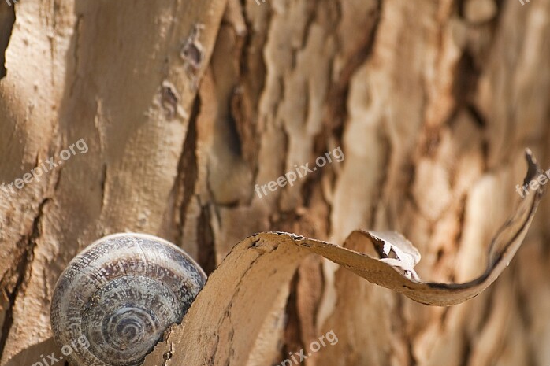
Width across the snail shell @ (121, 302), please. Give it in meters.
About 0.028 meters across.
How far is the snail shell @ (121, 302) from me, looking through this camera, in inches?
6.6 inches, roughly.
